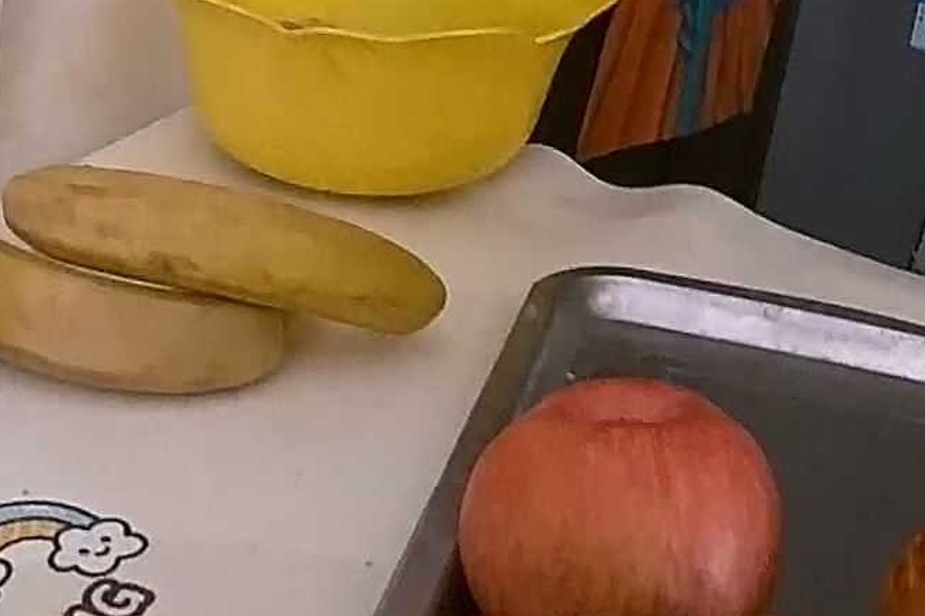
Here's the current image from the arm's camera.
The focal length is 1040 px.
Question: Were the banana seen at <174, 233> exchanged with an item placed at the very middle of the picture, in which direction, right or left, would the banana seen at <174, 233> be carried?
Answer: right

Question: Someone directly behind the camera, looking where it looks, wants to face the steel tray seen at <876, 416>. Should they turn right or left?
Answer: right

